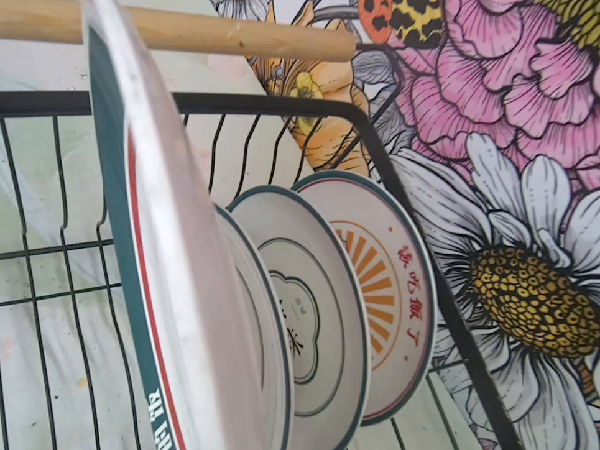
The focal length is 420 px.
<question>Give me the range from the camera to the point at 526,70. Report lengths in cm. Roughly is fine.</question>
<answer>32 cm.</answer>
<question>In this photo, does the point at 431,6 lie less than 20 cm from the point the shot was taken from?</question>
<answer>No.</answer>
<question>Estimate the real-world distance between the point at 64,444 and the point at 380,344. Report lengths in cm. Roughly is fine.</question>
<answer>24 cm.</answer>
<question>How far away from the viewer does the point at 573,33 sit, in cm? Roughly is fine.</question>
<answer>29 cm.</answer>
